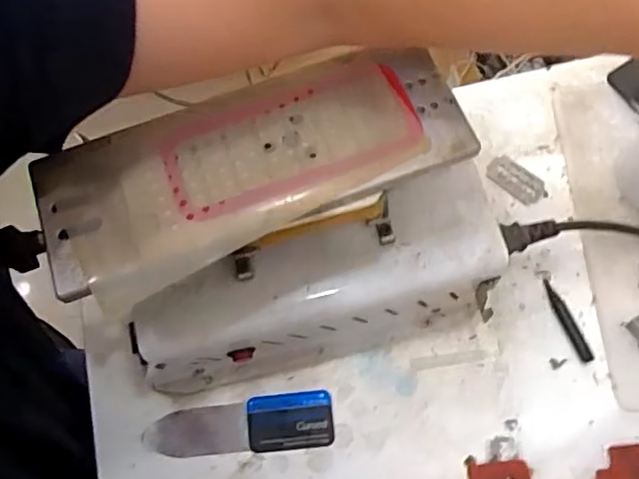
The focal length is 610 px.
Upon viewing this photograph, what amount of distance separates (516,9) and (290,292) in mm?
180

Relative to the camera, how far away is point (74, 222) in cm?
28.2

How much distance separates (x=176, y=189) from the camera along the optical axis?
283 millimetres

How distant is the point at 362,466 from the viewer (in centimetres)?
38.4

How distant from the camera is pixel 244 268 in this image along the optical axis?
33.6 centimetres

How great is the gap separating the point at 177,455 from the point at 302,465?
0.263 ft

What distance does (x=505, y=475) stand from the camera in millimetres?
372

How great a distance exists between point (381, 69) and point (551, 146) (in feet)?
0.681

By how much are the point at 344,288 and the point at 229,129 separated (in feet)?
0.361

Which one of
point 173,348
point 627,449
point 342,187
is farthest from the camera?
point 627,449

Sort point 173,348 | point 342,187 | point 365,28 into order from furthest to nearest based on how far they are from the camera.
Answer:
point 173,348, point 342,187, point 365,28

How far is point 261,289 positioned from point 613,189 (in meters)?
0.267

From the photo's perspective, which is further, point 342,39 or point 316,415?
point 316,415

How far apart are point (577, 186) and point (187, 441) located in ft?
1.060

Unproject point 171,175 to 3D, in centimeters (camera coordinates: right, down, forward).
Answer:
(-6.9, -3.0, 28.5)

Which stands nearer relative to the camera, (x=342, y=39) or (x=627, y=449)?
(x=342, y=39)

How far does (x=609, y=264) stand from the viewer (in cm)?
41.8

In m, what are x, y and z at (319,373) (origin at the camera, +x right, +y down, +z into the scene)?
(0.000, 0.088, 0.403)

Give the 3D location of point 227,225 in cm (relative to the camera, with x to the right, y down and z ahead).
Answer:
(-4.2, -0.6, 28.0)

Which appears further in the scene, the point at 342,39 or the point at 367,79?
the point at 367,79

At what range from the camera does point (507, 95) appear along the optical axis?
478mm

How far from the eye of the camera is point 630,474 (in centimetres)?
37.1

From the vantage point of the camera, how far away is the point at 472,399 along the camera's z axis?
0.395 meters
